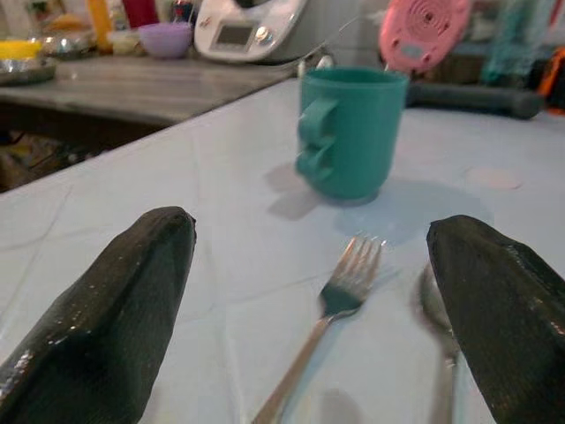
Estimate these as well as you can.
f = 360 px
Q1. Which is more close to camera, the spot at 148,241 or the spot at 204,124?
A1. spot at 148,241

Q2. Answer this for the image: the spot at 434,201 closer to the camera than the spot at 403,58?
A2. yes

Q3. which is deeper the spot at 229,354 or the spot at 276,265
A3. spot at 276,265

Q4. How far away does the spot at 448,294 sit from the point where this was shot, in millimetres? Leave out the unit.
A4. 91

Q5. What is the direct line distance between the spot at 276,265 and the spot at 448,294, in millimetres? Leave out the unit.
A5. 138

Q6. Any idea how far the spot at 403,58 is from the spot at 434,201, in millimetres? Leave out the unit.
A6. 393

